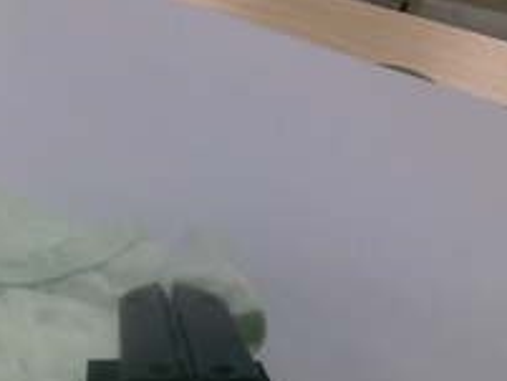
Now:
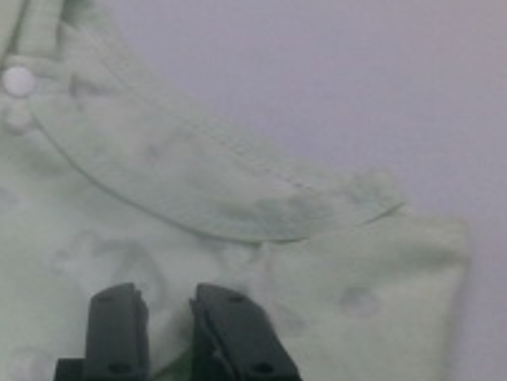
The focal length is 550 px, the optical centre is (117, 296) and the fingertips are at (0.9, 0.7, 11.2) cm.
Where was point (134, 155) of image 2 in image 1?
out of view
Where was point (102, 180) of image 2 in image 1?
out of view
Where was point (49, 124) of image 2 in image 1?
out of view
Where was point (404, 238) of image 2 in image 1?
[143, 264]
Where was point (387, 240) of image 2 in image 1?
[130, 268]
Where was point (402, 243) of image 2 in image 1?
[141, 268]
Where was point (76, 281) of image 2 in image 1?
out of view
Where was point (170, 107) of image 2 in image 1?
out of view
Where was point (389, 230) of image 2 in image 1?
[132, 260]
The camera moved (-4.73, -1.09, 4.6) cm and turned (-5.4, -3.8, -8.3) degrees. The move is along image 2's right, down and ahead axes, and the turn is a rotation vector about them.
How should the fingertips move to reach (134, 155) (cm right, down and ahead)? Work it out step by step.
Match in image 1: out of view, so can't triangulate
Estimated depth: about 14.4 cm
Right of the camera = (x - centre x) * depth / focal length = (134 - 117) * 14.4 / 550 = 0.4 cm
Down from the camera = (y - centre y) * depth / focal length = (155 - 296) * 14.4 / 550 = -3.7 cm
Offset = (right, down, depth) - fingertips = (0.4, -3.7, 14.4) - (0.9, 0.7, 11.2) = (-0.5, -4.4, 3.2) cm
If I closed now, would that point be between the fingertips? no
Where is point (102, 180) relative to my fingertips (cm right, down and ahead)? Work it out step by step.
Match in image 1: out of view, so can't triangulate
Estimated depth: about 13.7 cm
Right of the camera = (x - centre x) * depth / focal length = (102 - 117) * 13.7 / 550 = -0.4 cm
Down from the camera = (y - centre y) * depth / focal length = (180 - 296) * 13.7 / 550 = -2.9 cm
Offset = (right, down, depth) - fingertips = (-0.4, -2.9, 13.7) - (0.9, 0.7, 11.2) = (-1.3, -3.6, 2.5) cm
If I closed now, would that point be between the fingertips? no
